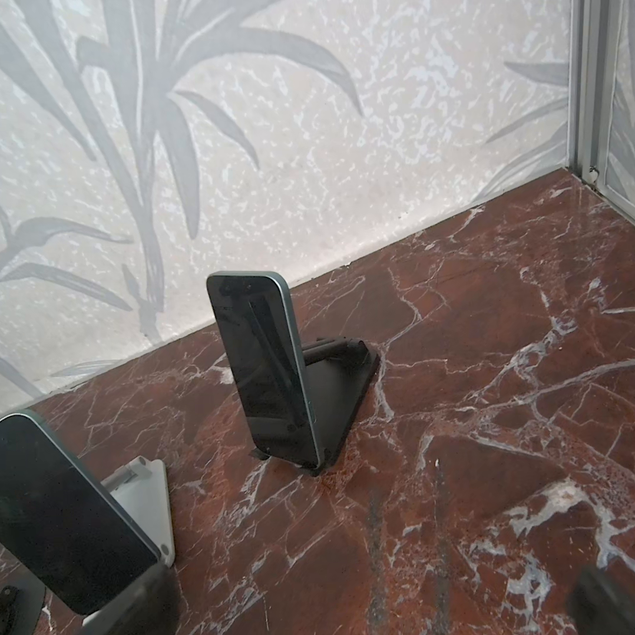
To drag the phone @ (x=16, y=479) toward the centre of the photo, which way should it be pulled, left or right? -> right
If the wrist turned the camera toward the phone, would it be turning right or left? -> left
